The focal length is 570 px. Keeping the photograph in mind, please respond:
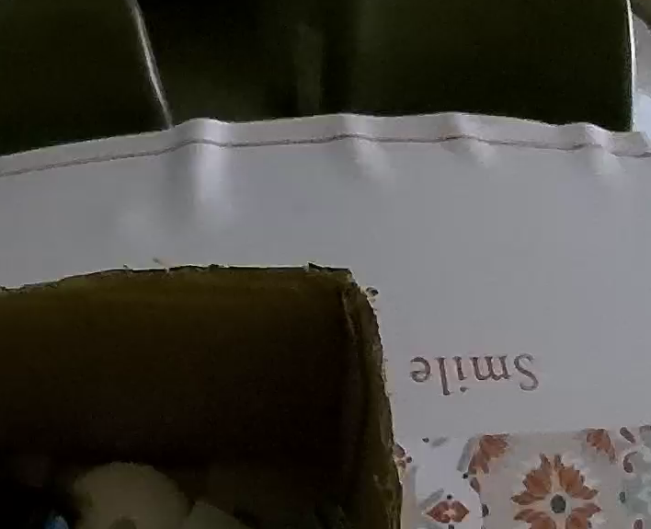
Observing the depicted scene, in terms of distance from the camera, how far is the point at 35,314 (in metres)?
0.173

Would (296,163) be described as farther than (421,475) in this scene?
Yes

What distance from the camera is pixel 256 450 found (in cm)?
25.6

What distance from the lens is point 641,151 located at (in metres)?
0.479

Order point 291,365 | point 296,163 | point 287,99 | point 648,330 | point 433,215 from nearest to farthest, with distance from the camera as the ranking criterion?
point 291,365, point 648,330, point 433,215, point 296,163, point 287,99

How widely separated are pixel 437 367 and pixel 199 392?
6.30 inches

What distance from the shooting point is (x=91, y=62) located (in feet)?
1.614

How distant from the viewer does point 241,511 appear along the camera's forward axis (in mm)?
255

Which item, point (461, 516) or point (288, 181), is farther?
point (288, 181)

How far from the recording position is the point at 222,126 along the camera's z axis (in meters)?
0.480

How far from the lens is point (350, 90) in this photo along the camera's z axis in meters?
0.651

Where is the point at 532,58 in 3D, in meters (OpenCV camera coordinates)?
(0.253, -0.247, 0.611)

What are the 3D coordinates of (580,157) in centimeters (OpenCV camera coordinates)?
(22.9, -10.1, 46.3)

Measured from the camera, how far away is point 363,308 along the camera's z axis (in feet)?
0.540

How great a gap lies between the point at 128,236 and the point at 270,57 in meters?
1.230

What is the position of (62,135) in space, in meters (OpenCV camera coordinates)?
(-0.252, -0.138, 0.515)

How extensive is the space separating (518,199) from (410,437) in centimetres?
21.8

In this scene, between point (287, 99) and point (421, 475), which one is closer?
point (421, 475)

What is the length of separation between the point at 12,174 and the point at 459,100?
489mm

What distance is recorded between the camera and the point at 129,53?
0.493 m

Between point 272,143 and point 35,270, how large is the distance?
0.709 ft

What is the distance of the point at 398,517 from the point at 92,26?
1.690 feet

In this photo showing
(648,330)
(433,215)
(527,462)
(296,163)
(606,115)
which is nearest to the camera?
(527,462)
